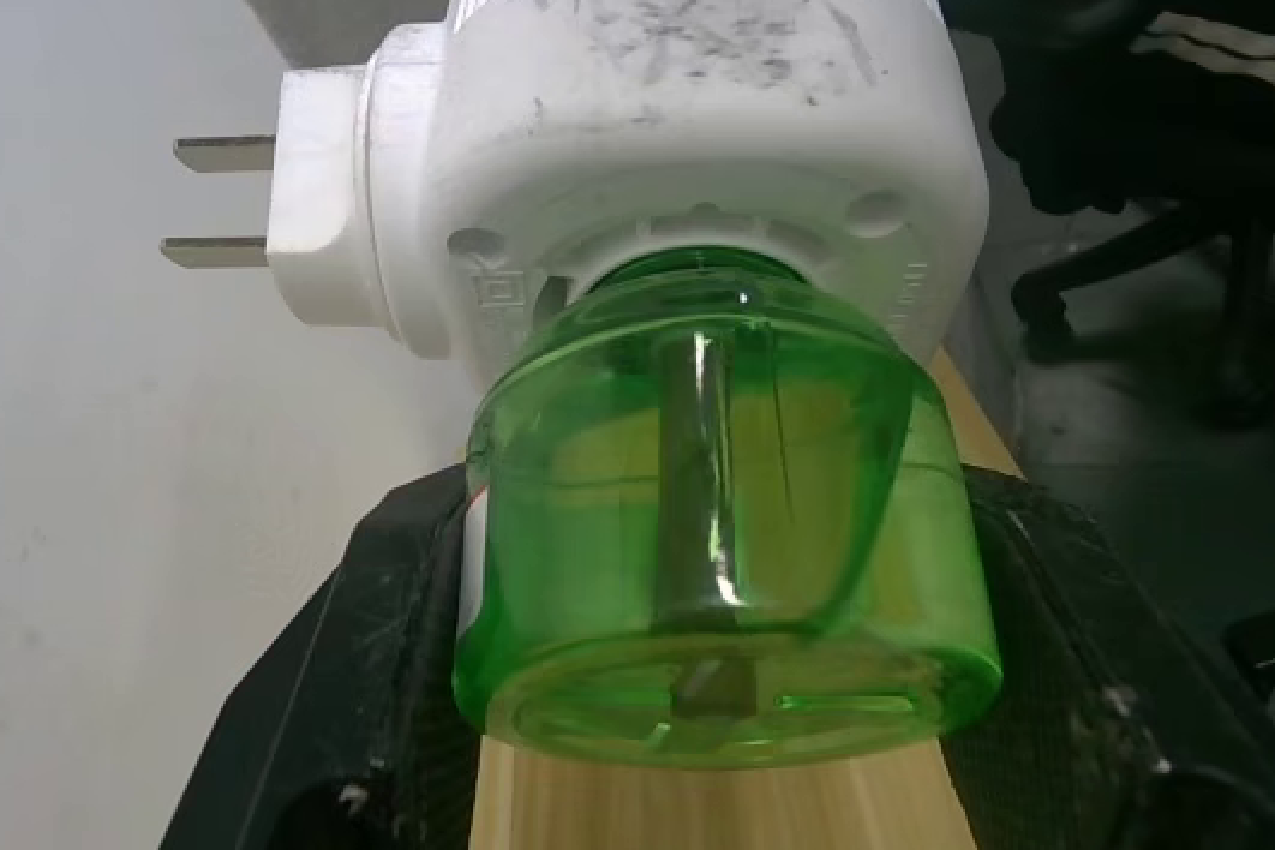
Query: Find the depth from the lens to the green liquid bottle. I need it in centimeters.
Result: 6.3
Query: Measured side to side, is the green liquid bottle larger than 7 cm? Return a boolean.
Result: false
